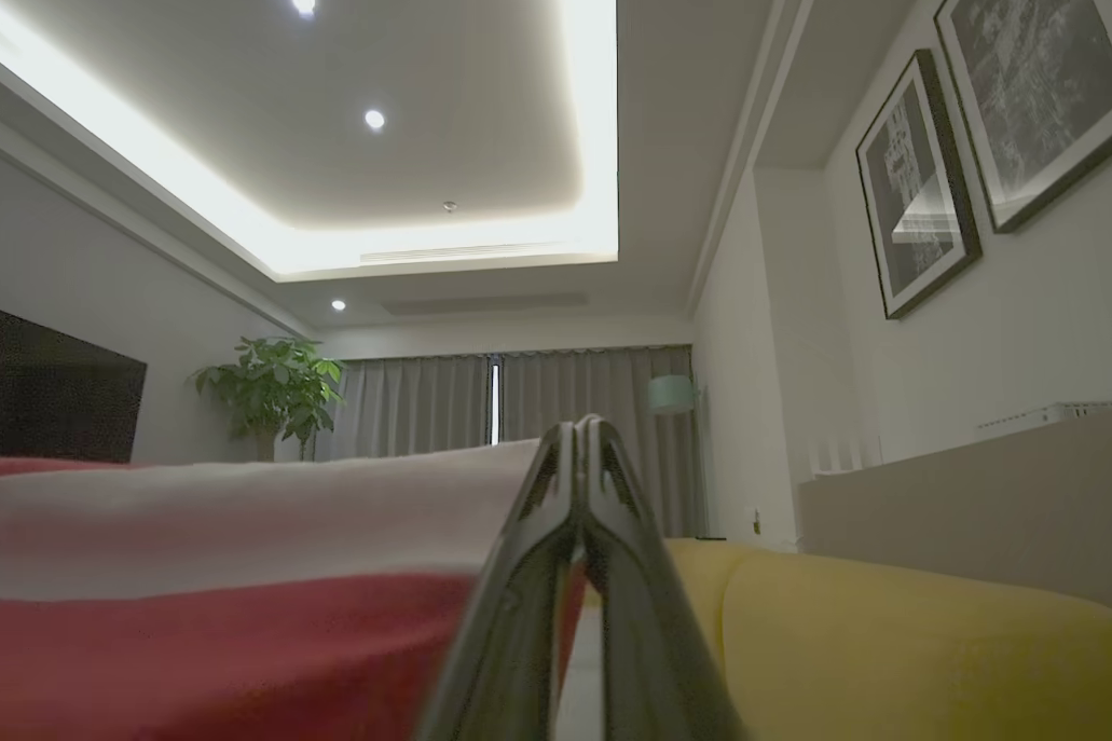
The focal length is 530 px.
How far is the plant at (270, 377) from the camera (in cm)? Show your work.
Physical size ≈ 63.8 cm
Edges: (252, 433), (285, 336)
Size in the image = sqrt((285 - 252)^2 + (433 - 336)^2) = 102 px
Distance = focal length * physical size / size in the image = 530 * 63.8 / 102 = 331.5 cm
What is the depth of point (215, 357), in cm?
315.8
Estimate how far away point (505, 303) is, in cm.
396.9
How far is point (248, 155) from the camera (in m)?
2.538
